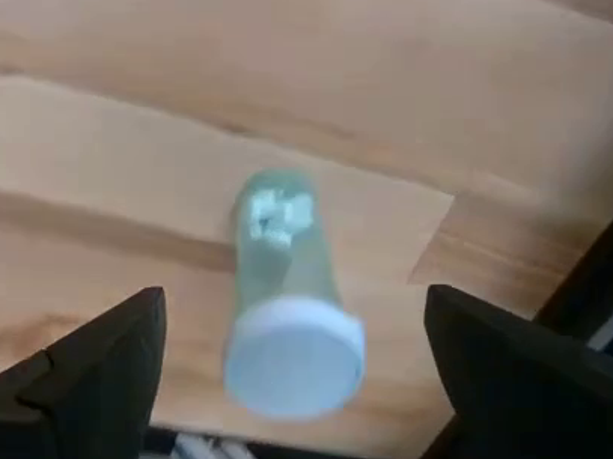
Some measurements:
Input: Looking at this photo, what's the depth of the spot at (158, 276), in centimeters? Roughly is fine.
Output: 15 centimeters
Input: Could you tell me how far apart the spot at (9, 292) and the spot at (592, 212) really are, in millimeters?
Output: 188 millimeters
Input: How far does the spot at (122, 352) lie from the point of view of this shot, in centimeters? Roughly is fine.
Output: 8 centimeters
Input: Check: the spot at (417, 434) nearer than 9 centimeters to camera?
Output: no
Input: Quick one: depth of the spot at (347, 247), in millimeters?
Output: 158 millimeters
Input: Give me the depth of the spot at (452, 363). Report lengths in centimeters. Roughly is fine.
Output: 10 centimeters
